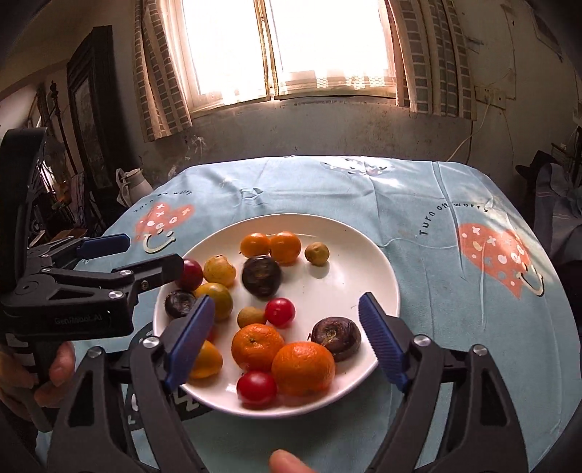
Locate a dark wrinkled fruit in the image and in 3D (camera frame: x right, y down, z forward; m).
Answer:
(261,275), at (-0.027, 0.039, 0.223)

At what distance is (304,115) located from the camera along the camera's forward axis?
0.885 metres

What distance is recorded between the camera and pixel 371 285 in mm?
214

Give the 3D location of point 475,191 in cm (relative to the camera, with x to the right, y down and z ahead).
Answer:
(35.6, -8.6, 30.8)

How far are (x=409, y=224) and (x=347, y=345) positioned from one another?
0.194 metres

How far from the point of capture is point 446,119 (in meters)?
0.681

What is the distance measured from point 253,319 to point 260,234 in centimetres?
11.3

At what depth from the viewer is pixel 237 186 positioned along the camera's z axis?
0.445 metres

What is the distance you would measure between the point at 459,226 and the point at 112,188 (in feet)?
5.727

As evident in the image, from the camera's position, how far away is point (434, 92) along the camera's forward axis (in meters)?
0.520

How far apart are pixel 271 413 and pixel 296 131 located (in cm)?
102.2

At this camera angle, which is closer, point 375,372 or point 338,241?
point 375,372

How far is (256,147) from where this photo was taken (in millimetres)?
1037

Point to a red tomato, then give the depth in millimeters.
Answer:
(279,311), 197 millimeters

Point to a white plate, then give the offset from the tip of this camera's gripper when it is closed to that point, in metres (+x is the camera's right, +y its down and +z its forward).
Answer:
(364,262), offset (0.082, -0.009, 0.106)

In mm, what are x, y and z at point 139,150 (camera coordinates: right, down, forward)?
(-1024, -601, 1208)

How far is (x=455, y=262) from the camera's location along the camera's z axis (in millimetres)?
212

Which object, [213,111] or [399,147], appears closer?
[399,147]

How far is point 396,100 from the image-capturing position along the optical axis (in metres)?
0.659

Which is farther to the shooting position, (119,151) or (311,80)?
(119,151)
